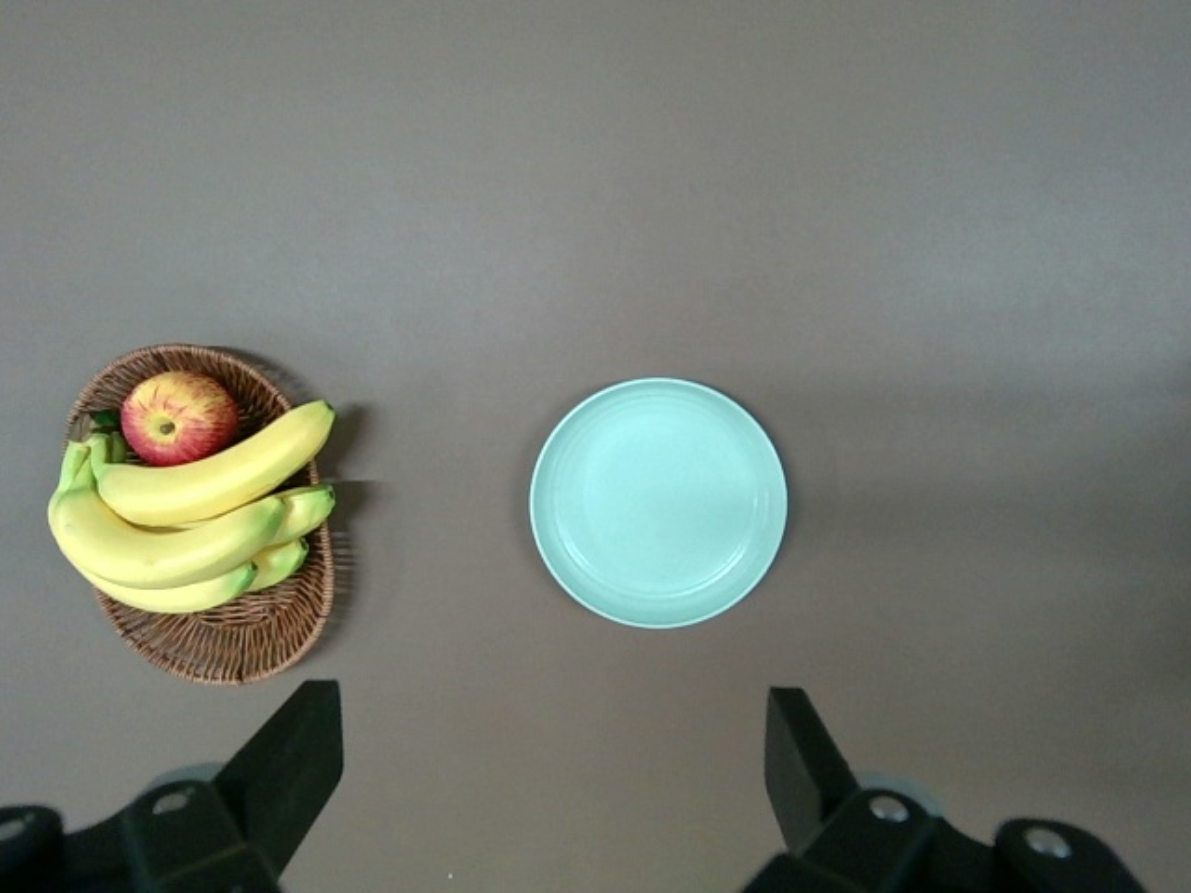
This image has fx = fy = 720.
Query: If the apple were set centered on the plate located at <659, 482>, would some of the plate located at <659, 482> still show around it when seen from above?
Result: Yes.
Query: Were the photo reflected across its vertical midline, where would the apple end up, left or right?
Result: Right.
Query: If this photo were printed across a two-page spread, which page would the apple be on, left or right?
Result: Left.
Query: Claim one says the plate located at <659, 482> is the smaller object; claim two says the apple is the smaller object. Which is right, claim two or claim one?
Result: Claim two.
